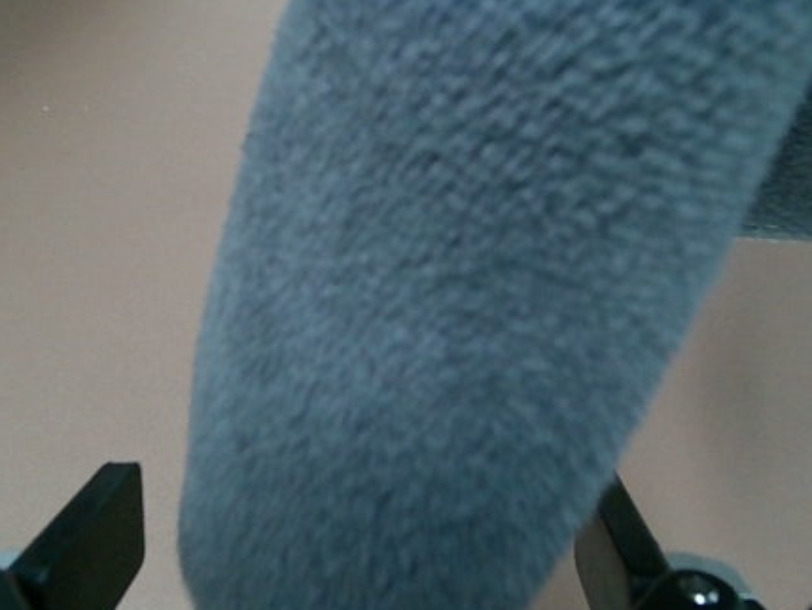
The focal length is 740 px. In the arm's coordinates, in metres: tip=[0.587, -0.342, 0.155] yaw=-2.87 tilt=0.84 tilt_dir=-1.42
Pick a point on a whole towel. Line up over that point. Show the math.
Whole towel: at (644, 4)
Going straight down, the gripper lands at: (363, 480)
Gap right in the image ≈ 0.024 m
Gap up in the image ≈ 0.011 m
Image right, in the arm's axes = (cos(yaw), sin(yaw)) = (cos(-2.87), sin(-2.87)) = (-0.963, -0.268)
Image up, in the arm's axes = (-sin(yaw), cos(yaw)) = (0.268, -0.963)
Move = gap right * image right + gap up * image up = 0.024 * (-0.963, -0.268) + 0.011 * (0.268, -0.963) = (-0.020, -0.017) m
New position = tip + move = (0.587, -0.342) + (-0.020, -0.017) = (0.567, -0.359) m
Distance to move = sqrt((-0.020)^2 + (-0.017)^2) = 0.026 m
Lined up to begin with (within 0.02 m)? 0.026 >= 0.02, so no
